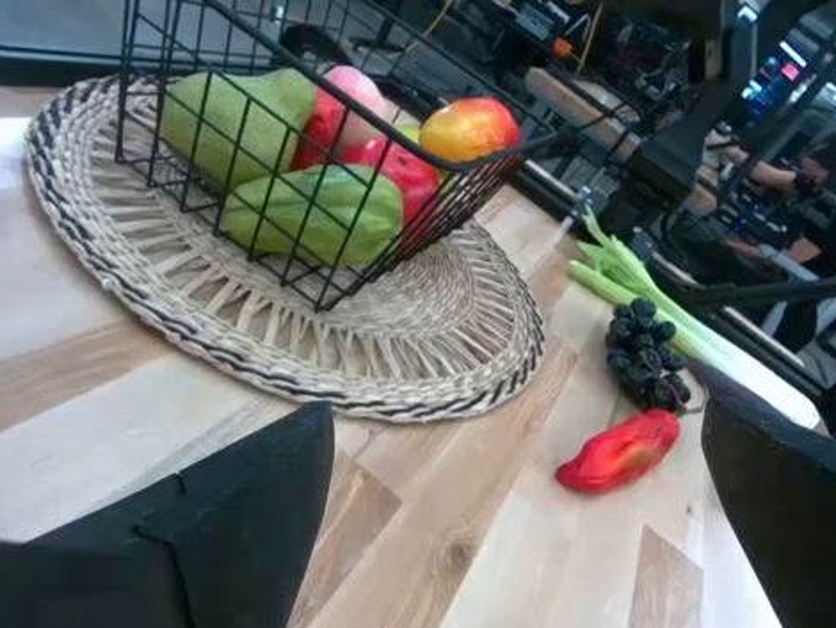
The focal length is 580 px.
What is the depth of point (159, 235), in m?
0.315
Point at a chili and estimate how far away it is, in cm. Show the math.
Location: (621, 452)
Opposite edges: (606, 428), (633, 479)
Apparent span = √((633 - 606)² + (479 - 428)²) = 58 px
Actual span ≈ 3.8 cm
Depth = focal length · actual span / apparent span = 580 · 3.8 / 58 = 38.0 cm
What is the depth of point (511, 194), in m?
0.732
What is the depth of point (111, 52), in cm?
41.4
